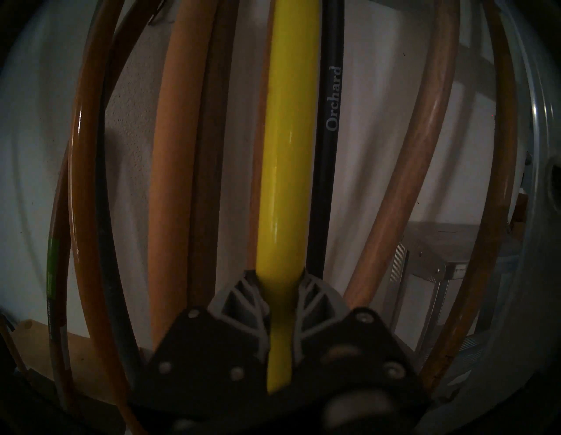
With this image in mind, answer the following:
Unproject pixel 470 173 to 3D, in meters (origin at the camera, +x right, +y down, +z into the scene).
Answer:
(0.378, -0.077, 0.362)

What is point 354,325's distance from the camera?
0.234ft

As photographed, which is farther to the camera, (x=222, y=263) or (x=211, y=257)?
(x=222, y=263)

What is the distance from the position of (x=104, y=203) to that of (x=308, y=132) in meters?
0.230

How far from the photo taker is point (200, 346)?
0.062m

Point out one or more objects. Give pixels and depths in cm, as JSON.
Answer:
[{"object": "broom", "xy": [284, 158], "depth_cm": 9.6}]

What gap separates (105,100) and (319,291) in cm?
29.4

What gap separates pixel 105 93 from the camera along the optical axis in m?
0.191

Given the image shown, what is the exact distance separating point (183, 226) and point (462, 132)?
0.474 meters

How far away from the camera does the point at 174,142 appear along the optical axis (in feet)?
0.476

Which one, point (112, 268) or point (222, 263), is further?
point (222, 263)

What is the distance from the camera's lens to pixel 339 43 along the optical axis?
0.228 metres

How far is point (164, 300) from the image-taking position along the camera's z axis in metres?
0.157

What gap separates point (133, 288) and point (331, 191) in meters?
0.380

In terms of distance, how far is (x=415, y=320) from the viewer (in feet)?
0.987

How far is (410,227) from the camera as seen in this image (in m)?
0.359

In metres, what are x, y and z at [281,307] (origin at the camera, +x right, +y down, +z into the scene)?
(0.002, 0.047, 0.105)
